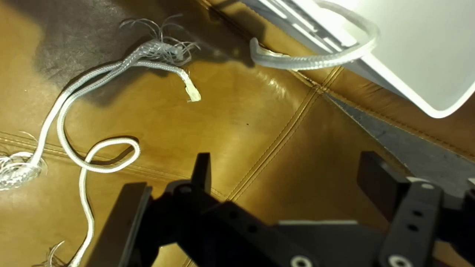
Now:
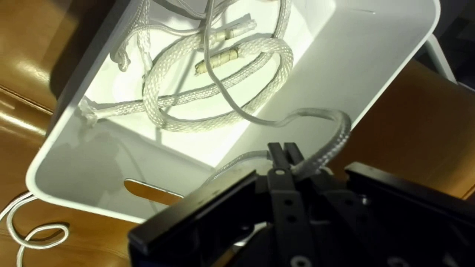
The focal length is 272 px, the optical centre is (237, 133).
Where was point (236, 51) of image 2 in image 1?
out of view
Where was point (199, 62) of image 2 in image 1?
out of view
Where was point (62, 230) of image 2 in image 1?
[132, 148]
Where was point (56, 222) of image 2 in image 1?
[122, 136]
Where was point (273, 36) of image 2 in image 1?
out of view
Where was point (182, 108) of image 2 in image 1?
out of view
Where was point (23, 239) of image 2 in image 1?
[83, 159]
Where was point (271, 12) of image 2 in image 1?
out of view
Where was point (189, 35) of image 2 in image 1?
out of view
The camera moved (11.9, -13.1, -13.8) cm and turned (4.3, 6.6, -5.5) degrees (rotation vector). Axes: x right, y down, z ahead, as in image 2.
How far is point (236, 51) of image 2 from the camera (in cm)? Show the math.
Match in image 1: out of view, so can't triangulate
Depth by eye ~ 38.8 cm
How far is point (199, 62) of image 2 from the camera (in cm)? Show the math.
Match in image 1: out of view, so can't triangulate
Depth by eye ~ 38.0 cm
